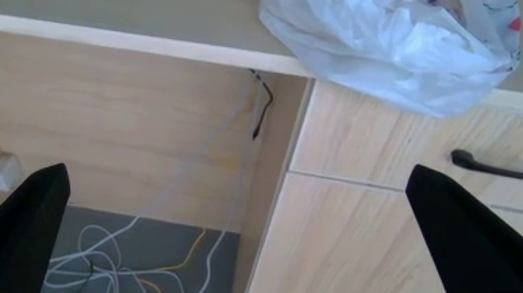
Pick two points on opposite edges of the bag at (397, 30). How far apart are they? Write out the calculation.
Actual span ≈ 23.7 cm
Endpoints: (270, 30), (519, 30)
Apparent span = 519 - 270 = 249 px
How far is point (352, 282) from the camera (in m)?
0.66
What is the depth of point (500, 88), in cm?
39.7
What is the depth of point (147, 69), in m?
0.97
